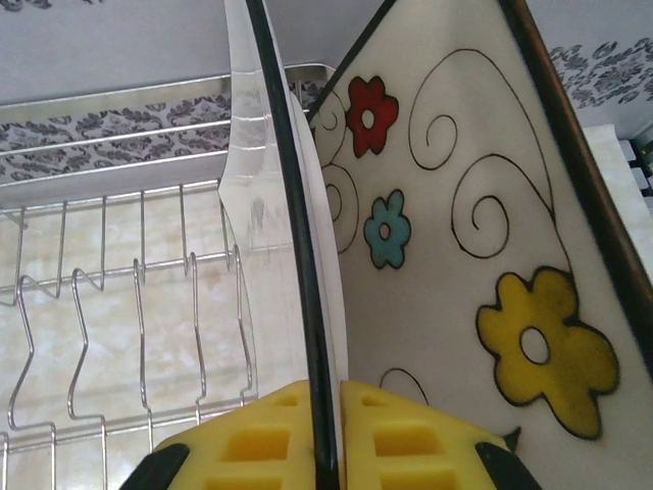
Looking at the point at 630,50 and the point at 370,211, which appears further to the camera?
the point at 630,50

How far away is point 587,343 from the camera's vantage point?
0.105 meters

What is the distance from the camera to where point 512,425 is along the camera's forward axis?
0.128m

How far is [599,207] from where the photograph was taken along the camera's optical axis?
9.8 cm

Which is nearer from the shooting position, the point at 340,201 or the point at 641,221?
the point at 340,201

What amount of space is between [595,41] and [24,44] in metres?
0.333

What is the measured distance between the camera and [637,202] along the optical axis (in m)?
0.341

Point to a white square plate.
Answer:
[291,225]

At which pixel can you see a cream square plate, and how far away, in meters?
(459, 235), 0.149 meters

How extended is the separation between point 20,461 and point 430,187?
1.067ft

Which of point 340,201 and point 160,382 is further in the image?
point 160,382

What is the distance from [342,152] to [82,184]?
220mm

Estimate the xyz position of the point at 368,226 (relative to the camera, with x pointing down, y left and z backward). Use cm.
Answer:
(-1.2, -2.1, -20.0)

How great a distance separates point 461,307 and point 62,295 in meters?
0.303

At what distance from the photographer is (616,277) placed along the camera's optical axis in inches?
3.76

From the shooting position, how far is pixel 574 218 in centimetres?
10.5

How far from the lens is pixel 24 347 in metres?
0.297

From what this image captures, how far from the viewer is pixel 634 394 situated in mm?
94

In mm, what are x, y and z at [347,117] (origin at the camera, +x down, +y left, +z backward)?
(-69, -11, -210)
